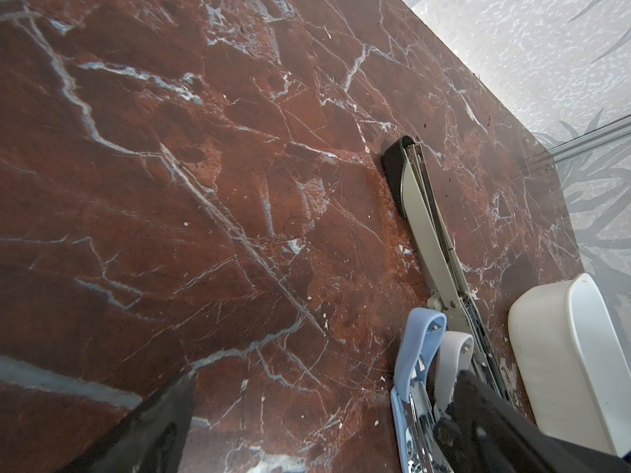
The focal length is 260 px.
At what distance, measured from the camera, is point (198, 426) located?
0.124 metres

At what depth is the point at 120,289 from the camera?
0.121m

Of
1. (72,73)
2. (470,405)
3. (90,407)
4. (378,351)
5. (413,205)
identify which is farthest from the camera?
(413,205)

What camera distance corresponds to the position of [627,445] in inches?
12.66

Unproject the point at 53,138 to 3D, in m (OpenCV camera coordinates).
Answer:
(-0.116, -0.041, 0.121)

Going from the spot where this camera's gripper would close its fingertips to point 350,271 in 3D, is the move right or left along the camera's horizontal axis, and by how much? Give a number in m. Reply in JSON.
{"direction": "right", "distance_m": 0.024}

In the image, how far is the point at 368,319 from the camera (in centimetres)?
19.6

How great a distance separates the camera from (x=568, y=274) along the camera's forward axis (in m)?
0.503

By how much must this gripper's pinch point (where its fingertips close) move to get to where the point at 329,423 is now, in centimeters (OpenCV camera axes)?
(0.7, 5.4, 6.5)

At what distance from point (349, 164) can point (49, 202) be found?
0.183m

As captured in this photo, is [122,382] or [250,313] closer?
[122,382]

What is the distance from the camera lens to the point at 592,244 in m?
0.625

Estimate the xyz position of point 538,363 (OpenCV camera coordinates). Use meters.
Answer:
(0.238, 0.126, 0.276)

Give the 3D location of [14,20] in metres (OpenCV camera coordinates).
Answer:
(-0.135, -0.091, 0.123)

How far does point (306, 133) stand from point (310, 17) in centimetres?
12.0

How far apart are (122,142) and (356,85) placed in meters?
0.205

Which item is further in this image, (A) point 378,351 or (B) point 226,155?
(A) point 378,351

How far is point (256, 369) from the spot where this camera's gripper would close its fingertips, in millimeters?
63

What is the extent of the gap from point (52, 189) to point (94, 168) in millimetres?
17

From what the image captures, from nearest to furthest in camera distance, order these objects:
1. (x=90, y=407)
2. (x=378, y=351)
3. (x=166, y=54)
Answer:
(x=90, y=407)
(x=166, y=54)
(x=378, y=351)

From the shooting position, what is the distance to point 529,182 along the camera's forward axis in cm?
49.6

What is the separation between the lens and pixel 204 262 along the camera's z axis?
14.3 centimetres

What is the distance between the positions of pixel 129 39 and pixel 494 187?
0.446 metres

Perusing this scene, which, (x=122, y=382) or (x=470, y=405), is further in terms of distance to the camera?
(x=122, y=382)

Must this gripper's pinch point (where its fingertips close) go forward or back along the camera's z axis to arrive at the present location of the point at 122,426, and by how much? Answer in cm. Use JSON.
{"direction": "back", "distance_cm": 2.4}

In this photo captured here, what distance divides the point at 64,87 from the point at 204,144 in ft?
0.205

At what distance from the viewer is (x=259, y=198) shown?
6.67 inches
